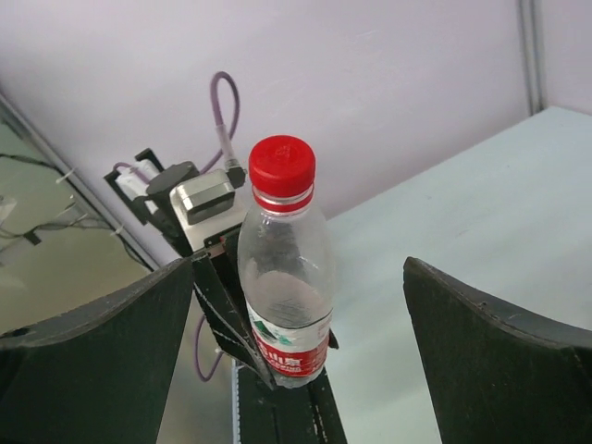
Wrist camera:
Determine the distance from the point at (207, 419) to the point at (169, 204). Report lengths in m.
0.409 m.
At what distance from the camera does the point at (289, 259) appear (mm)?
205 mm.
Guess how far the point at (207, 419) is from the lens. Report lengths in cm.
58.5 cm.
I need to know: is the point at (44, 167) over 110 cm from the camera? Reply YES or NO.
NO.
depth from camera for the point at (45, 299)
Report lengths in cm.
90.9 cm.
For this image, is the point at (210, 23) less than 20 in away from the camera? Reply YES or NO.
NO.
